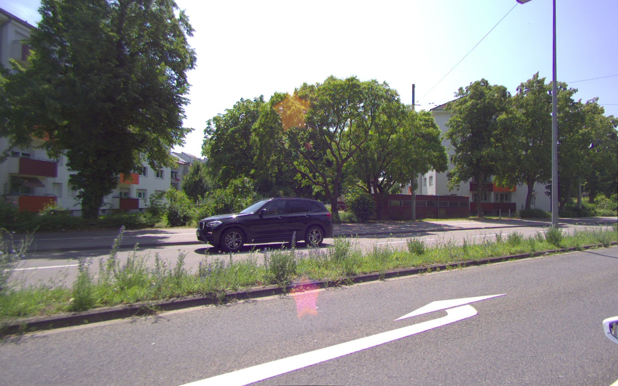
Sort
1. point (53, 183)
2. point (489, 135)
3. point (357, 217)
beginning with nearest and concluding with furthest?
point (357, 217) < point (53, 183) < point (489, 135)

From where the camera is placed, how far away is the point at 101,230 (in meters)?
13.5

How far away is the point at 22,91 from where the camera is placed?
478 inches

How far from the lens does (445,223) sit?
21.1 m

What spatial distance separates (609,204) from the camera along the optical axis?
4357 centimetres

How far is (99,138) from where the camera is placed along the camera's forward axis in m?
14.3

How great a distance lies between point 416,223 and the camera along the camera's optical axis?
810 inches

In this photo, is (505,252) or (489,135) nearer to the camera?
(505,252)

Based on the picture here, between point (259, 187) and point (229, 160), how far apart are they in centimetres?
1150

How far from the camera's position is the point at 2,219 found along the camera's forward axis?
42.9 ft

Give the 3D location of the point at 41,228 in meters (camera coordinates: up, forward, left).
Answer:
(-1.34, 13.44, 11.46)

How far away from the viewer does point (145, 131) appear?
1711 cm

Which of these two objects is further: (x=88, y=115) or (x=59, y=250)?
(x=88, y=115)

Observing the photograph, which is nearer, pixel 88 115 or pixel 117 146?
pixel 88 115

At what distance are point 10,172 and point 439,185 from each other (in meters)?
45.5

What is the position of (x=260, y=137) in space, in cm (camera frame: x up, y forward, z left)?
(370, 2120, 337)

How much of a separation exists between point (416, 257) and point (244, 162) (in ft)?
85.2

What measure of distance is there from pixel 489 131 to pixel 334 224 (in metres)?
26.0

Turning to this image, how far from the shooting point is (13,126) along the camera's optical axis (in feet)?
42.7

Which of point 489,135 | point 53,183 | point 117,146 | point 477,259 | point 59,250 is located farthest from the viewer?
point 489,135

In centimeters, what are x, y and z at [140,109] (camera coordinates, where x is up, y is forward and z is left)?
(353, 1362, 736)

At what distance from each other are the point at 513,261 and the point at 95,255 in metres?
10.6

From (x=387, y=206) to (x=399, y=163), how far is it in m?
3.65
